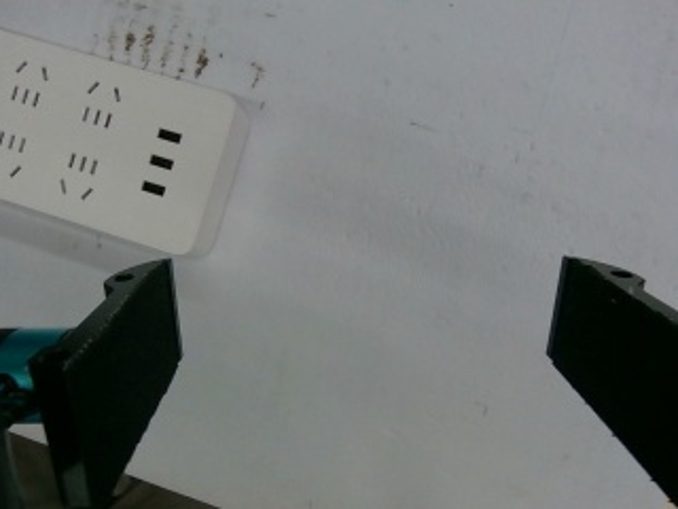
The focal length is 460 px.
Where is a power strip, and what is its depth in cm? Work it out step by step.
Position in the image: (102, 143)
Edge pixels: (18, 205), (62, 50)
Size in the image = sqrt((62 - 18)^2 + (205 - 50)^2) = 161 px
Real size: about 8.4 cm
Depth = focal length * real size / size in the image = 460 * 8.4 / 161 = 24.0 cm
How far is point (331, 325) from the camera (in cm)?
25.4
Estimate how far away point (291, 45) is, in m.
0.258
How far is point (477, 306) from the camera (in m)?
0.247
